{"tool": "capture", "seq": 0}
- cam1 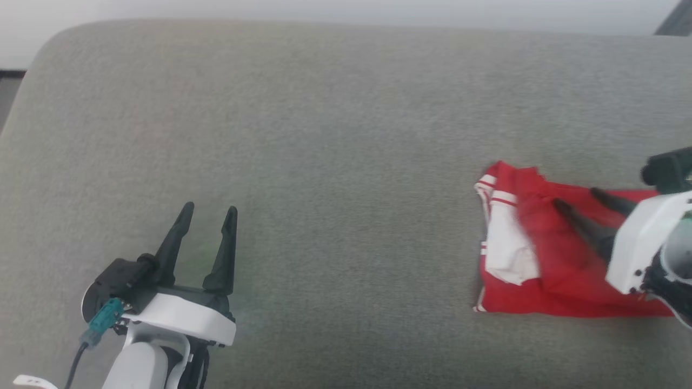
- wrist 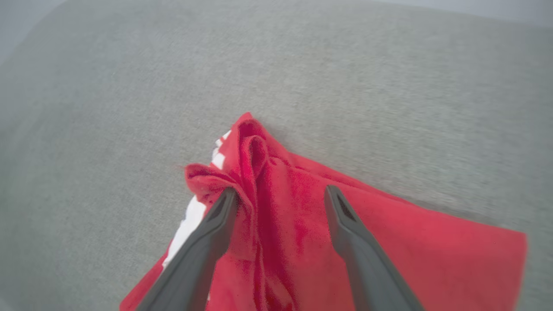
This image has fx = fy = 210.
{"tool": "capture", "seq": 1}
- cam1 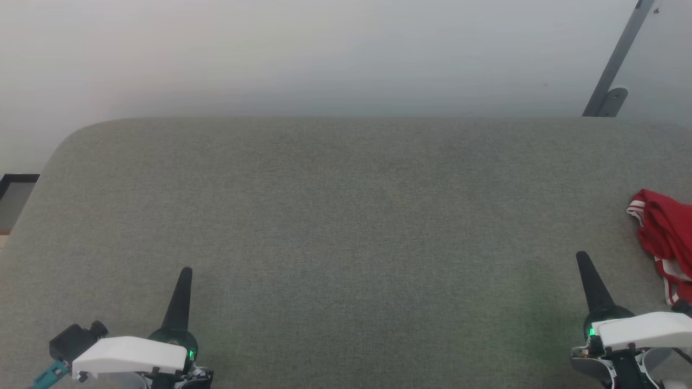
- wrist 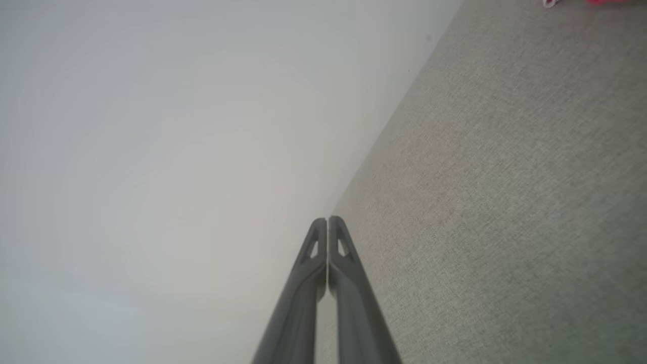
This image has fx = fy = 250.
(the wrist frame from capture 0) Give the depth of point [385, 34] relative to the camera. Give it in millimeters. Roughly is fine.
227

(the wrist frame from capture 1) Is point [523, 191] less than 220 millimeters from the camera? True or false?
True.

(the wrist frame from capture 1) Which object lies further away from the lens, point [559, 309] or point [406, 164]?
point [406, 164]

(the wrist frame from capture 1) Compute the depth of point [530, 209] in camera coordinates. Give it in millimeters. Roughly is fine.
149

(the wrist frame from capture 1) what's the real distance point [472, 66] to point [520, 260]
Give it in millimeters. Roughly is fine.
191

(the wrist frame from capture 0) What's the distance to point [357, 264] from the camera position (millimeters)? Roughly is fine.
68

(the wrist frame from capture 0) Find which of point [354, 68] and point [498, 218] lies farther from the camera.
point [354, 68]

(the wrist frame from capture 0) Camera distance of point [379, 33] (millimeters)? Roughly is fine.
229

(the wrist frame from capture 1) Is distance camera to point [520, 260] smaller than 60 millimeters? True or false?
False.

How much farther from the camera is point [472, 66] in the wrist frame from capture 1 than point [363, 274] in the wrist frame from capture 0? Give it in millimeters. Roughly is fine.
179

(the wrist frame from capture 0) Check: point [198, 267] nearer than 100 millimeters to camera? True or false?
True.

